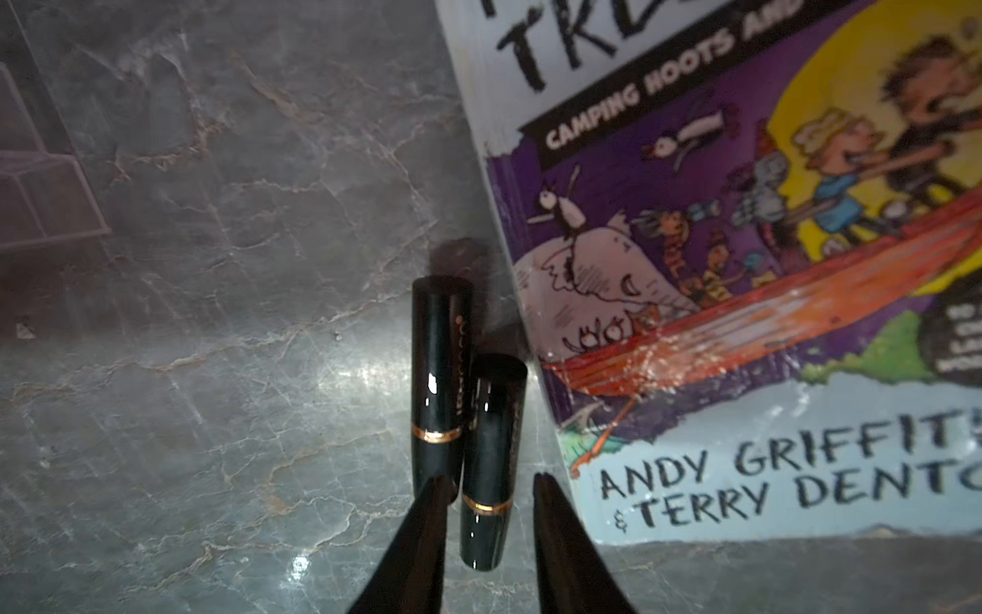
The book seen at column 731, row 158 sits 80 mm from the camera.
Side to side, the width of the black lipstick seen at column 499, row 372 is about 19 mm.
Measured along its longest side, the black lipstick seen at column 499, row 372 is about 82 mm.
